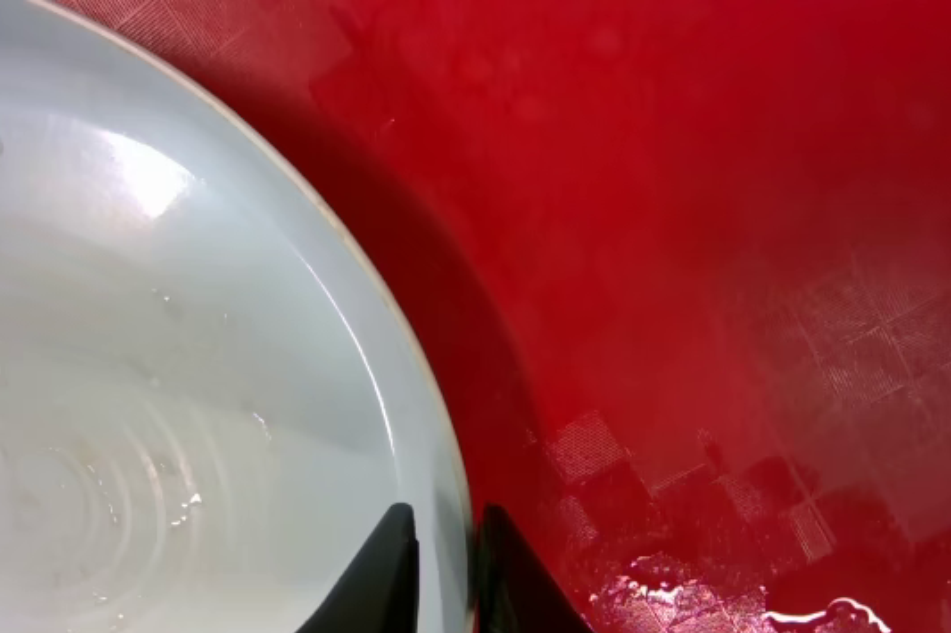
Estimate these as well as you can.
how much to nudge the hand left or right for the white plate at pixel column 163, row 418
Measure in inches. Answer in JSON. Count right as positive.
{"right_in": -2.2}
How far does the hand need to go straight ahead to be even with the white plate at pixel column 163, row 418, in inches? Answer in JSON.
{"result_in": 0.8}
